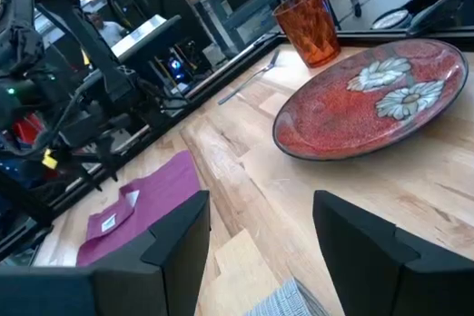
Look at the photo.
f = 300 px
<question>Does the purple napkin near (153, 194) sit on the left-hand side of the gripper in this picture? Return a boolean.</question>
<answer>True</answer>
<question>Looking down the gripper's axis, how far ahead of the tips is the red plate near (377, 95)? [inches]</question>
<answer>10.1 in</answer>
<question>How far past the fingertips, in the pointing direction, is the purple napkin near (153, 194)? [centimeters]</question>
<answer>35.9 cm</answer>
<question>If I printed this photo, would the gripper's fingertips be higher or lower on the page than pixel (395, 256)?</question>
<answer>Higher</answer>
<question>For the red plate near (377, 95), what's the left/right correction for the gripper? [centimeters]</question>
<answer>Right 15.6 cm</answer>
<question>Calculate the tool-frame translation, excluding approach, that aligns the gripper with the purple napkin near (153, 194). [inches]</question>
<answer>Left 6.2 in and down 7.5 in</answer>
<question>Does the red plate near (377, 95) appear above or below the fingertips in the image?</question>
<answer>Above</answer>
